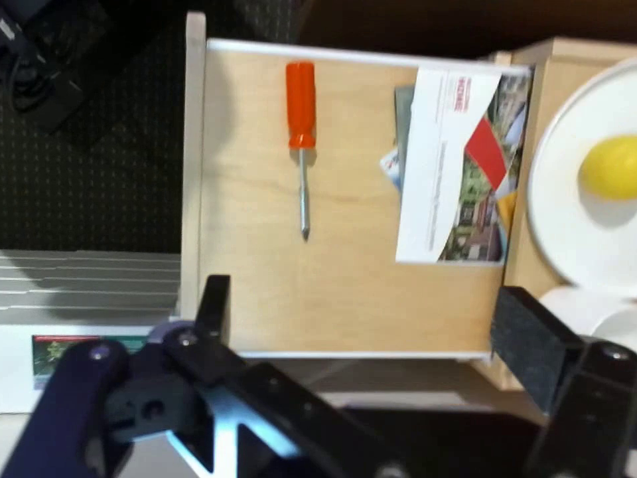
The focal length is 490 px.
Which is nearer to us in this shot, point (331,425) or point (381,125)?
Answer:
point (331,425)
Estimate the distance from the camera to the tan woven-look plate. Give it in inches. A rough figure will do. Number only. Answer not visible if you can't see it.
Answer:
not visible
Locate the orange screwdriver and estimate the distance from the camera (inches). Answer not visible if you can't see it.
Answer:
(301,106), 20in
